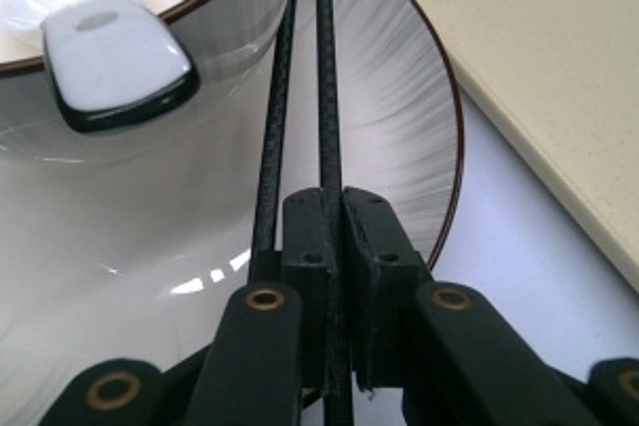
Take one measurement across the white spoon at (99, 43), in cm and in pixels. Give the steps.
Physical size ~ 1.7 cm
Endpoints: (48, 76), (150, 11)
Apparent size = sqrt((150 - 48)**2 + (76 - 11)**2) = 121 px
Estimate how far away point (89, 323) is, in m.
0.122
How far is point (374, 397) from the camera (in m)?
0.108
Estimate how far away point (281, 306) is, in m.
0.067
